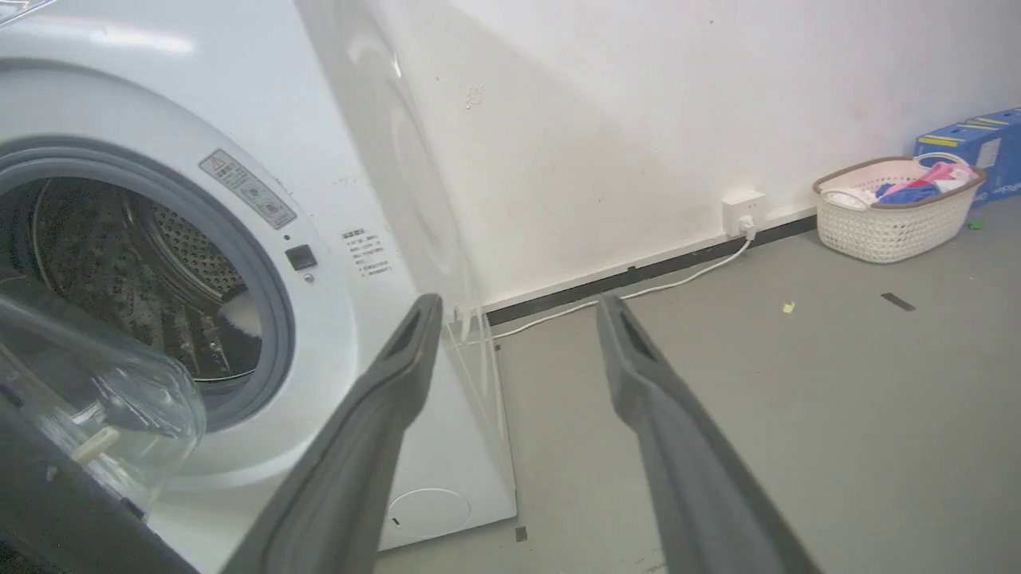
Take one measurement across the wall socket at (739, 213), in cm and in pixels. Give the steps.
True span ≈ 10.4 cm
Opposite edges: (722, 213), (764, 213)
Apparent span = 764 - 722 = 42 px
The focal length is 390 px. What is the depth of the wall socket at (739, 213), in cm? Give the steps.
Depth = focal length * true span / apparent span = 390 * 10.4 / 42 = 96.6 cm
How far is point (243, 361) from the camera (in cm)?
59.7
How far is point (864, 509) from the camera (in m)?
0.47
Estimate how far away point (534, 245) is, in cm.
96.0
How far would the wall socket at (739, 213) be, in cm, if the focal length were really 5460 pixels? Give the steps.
Depth = focal length * true span / apparent span = 5460 * 10.4 / 42 = 1352.0 cm
